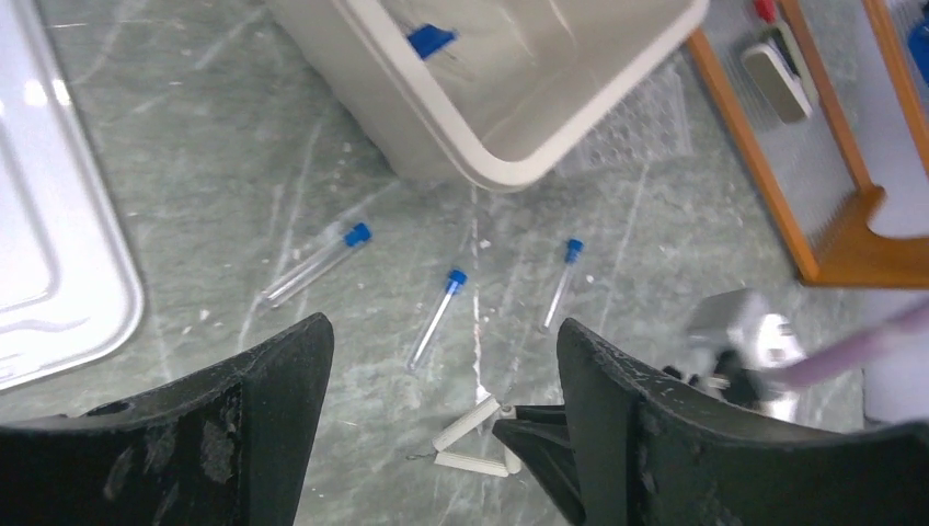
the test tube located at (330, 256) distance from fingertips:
0.20 m.
